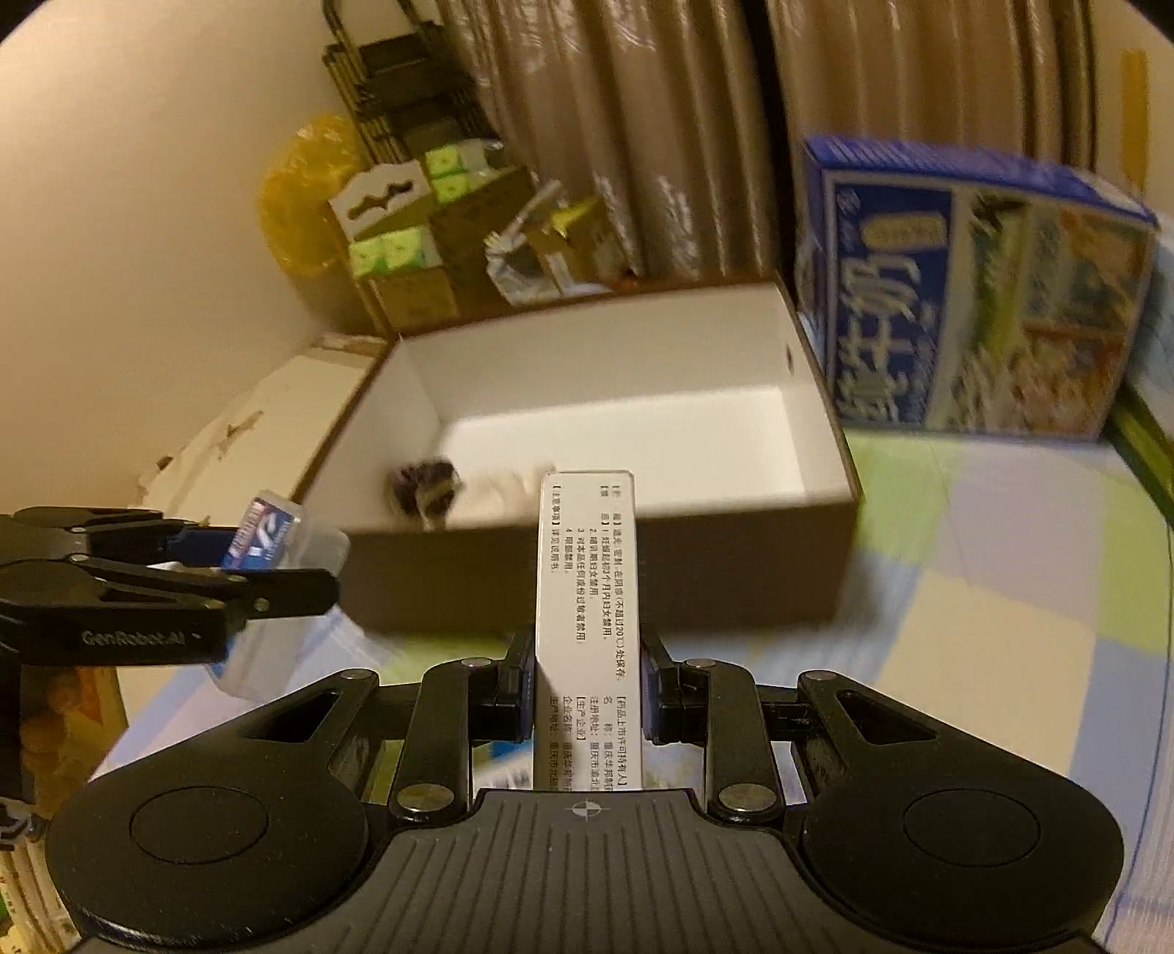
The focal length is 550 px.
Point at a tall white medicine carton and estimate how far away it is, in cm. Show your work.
Position in the image: (588, 588)
Edges: (535, 631), (639, 631)
Size in the image = 639 - 535 = 104 px
True size ≈ 2.3 cm
Distance = focal length * true size / size in the image = 550 * 2.3 / 104 = 12.2 cm
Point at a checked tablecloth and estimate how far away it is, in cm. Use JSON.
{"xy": [991, 588], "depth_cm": 29.0}
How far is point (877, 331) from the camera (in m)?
0.339
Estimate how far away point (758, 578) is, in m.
0.278
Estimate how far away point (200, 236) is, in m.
1.157
